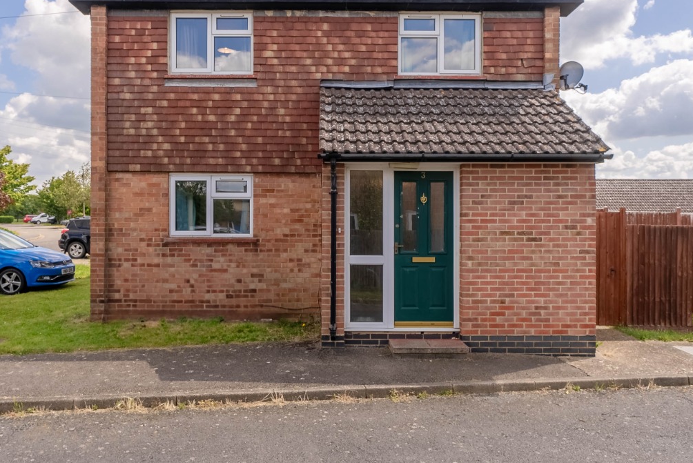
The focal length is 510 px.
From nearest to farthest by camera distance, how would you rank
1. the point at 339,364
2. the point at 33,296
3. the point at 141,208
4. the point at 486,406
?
the point at 486,406 < the point at 339,364 < the point at 141,208 < the point at 33,296

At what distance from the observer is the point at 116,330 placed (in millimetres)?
7742

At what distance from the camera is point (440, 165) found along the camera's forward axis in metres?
7.01

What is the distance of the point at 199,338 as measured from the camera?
7329 millimetres

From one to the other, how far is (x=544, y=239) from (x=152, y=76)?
259 inches

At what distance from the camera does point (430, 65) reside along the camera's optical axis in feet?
27.7

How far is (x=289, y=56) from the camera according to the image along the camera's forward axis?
329 inches

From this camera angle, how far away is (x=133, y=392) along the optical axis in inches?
204

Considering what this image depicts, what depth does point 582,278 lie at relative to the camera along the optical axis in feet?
22.8

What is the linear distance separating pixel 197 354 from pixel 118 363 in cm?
95

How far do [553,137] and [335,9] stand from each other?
13.6 feet

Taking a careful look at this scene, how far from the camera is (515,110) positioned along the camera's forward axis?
758cm

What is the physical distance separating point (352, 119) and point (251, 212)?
2.45 m

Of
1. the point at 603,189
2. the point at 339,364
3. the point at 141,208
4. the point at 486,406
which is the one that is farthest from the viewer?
the point at 603,189

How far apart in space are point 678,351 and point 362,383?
14.7 feet

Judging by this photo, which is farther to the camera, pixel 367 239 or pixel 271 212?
pixel 271 212

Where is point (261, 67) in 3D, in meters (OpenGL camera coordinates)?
(-1.42, 2.77, -8.34)

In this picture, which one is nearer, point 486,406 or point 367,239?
point 486,406

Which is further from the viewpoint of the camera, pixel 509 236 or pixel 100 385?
pixel 509 236

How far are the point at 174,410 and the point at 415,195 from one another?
406cm

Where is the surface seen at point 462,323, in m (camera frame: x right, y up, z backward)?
(1.55, -1.23, -6.97)

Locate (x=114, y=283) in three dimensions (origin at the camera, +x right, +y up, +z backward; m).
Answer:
(-3.87, -0.84, -8.36)

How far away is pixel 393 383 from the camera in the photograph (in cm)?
555
